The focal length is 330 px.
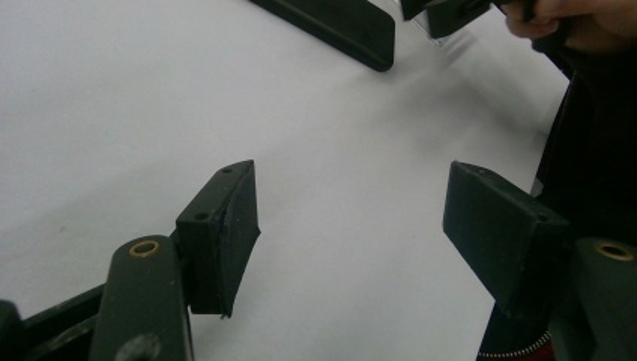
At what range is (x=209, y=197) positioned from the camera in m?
0.080

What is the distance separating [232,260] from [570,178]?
394 millimetres

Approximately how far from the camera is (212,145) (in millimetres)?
171

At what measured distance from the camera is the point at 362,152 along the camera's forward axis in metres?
0.218

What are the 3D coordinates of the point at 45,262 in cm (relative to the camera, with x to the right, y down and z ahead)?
(-10.0, 3.0, 11.9)

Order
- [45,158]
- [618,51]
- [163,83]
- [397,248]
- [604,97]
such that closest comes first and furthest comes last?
[45,158]
[163,83]
[397,248]
[618,51]
[604,97]

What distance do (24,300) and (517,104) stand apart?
16.95 inches

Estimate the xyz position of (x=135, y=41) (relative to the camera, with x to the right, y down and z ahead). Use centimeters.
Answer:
(-10.0, -7.6, 17.7)

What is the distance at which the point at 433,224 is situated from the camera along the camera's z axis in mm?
218

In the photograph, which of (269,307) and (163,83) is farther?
(163,83)

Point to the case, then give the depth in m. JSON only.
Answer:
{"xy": [338, 23], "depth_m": 0.256}

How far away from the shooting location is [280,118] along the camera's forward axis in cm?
19.9

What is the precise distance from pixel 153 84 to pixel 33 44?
0.052 meters

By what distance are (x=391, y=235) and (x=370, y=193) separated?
0.095 ft

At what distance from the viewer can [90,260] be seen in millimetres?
125

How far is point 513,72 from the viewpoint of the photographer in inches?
15.64

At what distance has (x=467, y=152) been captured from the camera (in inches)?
10.86

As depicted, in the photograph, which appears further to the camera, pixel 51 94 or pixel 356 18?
pixel 356 18
